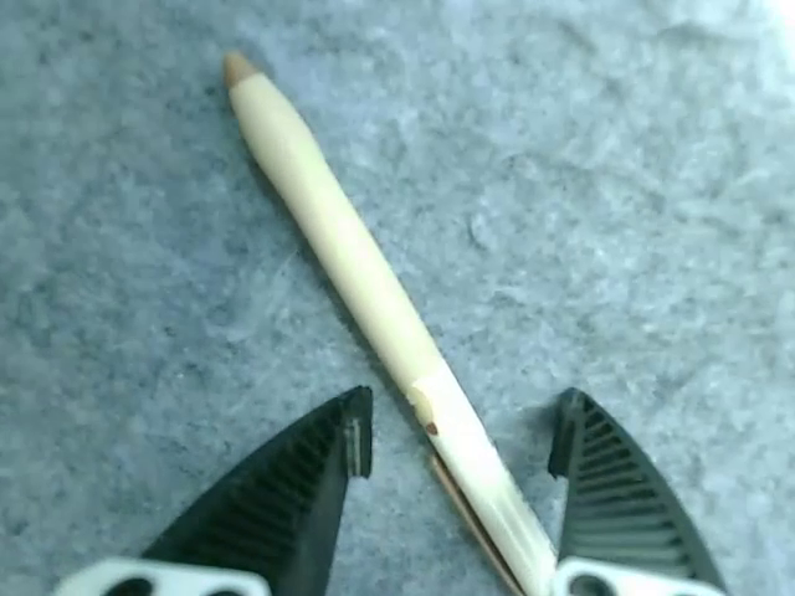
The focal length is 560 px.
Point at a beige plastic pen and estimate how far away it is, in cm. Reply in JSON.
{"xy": [280, 139], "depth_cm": 10.3}
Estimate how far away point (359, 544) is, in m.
0.13
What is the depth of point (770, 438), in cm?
12.2
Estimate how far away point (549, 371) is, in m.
0.12
